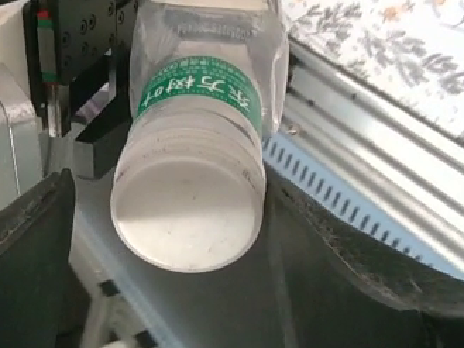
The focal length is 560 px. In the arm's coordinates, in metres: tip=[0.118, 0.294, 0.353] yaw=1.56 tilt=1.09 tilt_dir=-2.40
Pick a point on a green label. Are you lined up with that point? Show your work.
Green label: pixel (192, 76)
Going straight down, the gripper lands at: (168, 184)
Offset right in the picture ≈ -0.022 m, ignoring height (the point only appears right of the landing spot because of the viewpoint)
Offset up in the picture ≈ 0.026 m
Picture right, in the arm's axes = (cos(yaw), sin(yaw)) = (cos(1.56), sin(1.56)) = (0.011, 1.000)
Picture up, in the arm's axes = (-sin(yaw), cos(yaw)) = (-1.000, 0.011)
Move = offset right × picture right + offset up × picture up = -0.022 × (0.011, 1.000) + 0.026 × (-1.000, 0.011) = (-0.026, -0.022) m
Goal = tip + move = (0.118, 0.294) + (-0.026, -0.022) = (0.092, 0.272) m
Length of the move = √((-0.026)² + (-0.022)²) = 0.034 m
Lined up (within 0.02 m)? 0.034 ≥ 0.02, so no
